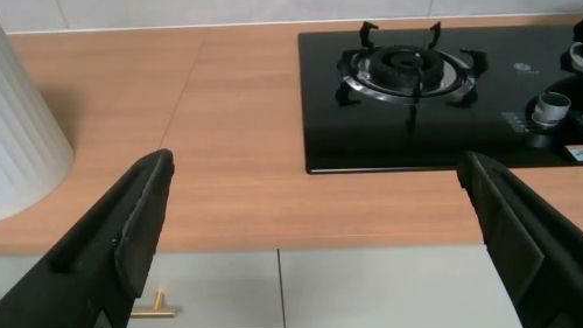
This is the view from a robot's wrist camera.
The spot at 215,313 to the spot at 268,40, how far?
a. 2.189 m
b. 1.023 m
c. 4.687 m
d. 0.478 m
Answer:
d
The spot at 33,169 to the spot at 28,258, how far?
a. 0.099 m
b. 0.013 m
c. 0.026 m
d. 0.050 m
Answer:
a
The spot at 231,144 to the spot at 449,220, how far?
a. 0.278 m
b. 0.189 m
Answer:
a
From this vantage point, how far off is the spot at 268,40?
a. 1.058 m
b. 0.710 m
Answer:
b
Depth-wise, how much farther is the spot at 376,149 than the spot at 449,220?
a. 0.020 m
b. 0.047 m
c. 0.073 m
d. 0.030 m
Answer:
c
What's the camera depth reading for the spot at 215,313?
a. 0.260 m
b. 0.532 m
c. 0.372 m
d. 0.181 m
Answer:
b
what depth is the spot at 33,169 at
a. 0.423 m
b. 0.723 m
c. 1.236 m
Answer:
a
